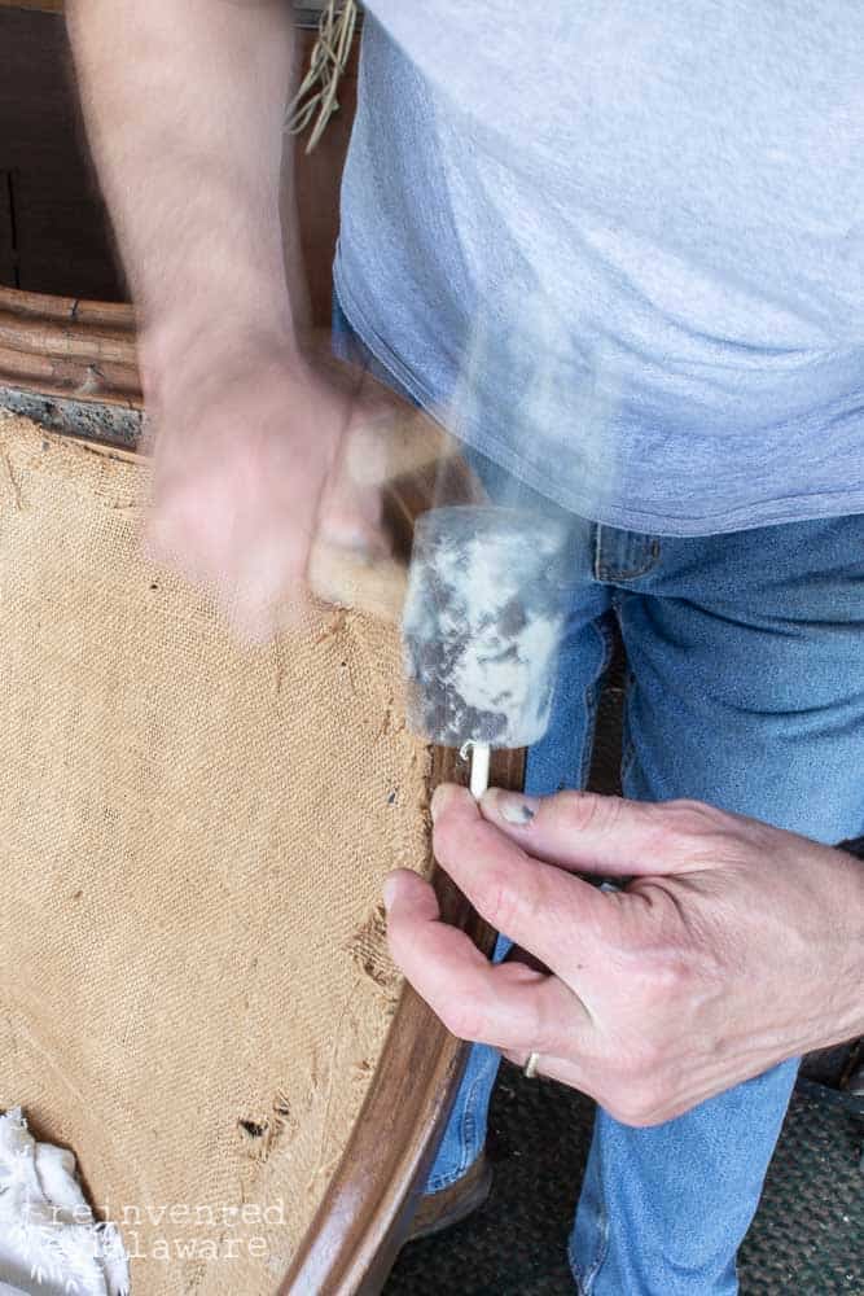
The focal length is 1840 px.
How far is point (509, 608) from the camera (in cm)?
70.0
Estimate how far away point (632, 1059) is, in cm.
73.3
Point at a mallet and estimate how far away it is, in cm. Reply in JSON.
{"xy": [483, 627], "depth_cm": 70.1}
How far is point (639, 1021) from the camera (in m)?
0.72
